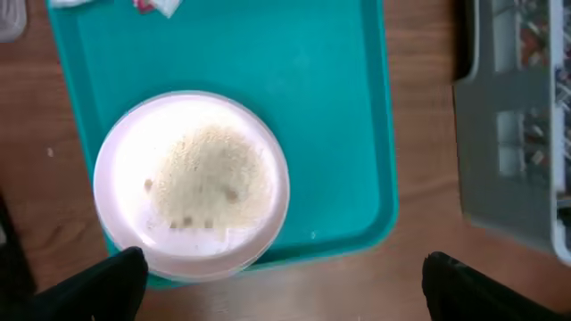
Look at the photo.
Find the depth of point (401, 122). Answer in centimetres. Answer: 32 centimetres.
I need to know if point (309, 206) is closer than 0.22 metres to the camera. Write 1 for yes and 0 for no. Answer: 0
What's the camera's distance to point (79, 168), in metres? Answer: 0.29 metres.
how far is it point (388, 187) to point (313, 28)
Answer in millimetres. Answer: 185 millimetres.
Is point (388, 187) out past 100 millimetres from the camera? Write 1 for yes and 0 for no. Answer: 1
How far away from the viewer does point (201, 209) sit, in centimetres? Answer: 30 centimetres.
